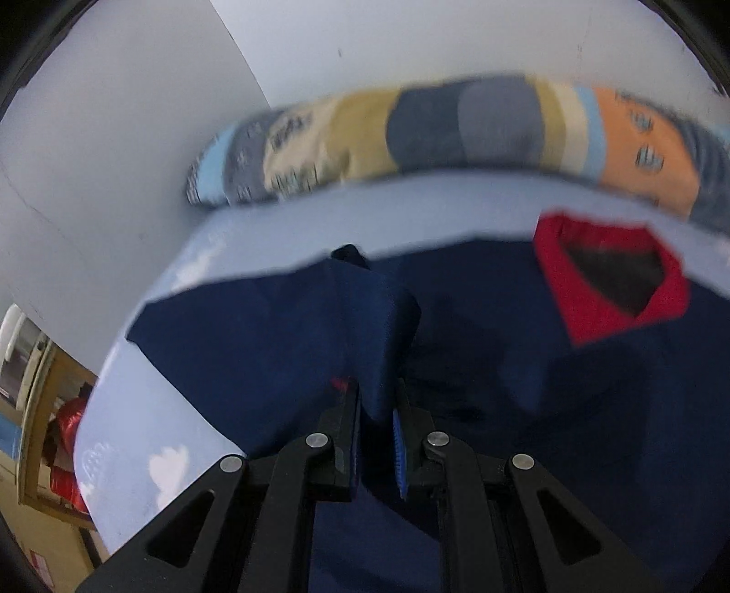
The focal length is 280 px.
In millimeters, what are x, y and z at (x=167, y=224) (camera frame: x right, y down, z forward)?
(-522, -229, 567)

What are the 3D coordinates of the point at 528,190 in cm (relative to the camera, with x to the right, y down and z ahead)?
(20.3, -15.5, 29.3)

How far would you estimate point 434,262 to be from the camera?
0.262m

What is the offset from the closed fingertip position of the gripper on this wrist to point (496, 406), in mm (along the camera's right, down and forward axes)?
(82, 25, 34)

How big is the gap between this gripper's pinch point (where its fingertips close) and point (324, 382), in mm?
96

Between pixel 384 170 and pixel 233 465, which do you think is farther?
pixel 384 170

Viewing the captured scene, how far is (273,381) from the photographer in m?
0.240

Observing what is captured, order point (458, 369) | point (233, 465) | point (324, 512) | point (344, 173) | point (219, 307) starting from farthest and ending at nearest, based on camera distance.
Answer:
point (344, 173)
point (219, 307)
point (458, 369)
point (324, 512)
point (233, 465)

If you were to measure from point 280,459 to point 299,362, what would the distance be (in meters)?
0.177

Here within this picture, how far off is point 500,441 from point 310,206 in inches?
16.55

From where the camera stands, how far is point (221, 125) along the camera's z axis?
24.79 inches

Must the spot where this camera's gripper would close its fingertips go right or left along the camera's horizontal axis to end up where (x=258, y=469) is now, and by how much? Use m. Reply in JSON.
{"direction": "left", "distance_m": 0.032}

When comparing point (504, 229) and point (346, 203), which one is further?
point (346, 203)

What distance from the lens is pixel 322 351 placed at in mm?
235

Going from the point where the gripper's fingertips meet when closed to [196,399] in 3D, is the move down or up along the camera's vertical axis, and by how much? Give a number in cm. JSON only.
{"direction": "down", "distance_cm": 6.1}

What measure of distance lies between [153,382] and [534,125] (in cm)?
61.4

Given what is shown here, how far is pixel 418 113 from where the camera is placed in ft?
1.047

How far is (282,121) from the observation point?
1.419 ft

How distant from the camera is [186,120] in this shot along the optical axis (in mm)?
524

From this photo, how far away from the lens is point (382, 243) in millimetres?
320

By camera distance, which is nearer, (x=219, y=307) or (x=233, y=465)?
(x=233, y=465)

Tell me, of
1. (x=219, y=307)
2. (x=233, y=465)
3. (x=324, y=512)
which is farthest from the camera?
(x=219, y=307)

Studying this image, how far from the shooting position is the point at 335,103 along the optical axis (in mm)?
385

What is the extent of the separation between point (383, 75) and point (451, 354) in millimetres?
836

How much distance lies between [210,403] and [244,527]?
0.248 meters

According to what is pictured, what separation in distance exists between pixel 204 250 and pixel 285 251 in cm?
24.0

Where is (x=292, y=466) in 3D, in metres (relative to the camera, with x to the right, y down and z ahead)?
(-0.020, 0.040, 0.063)
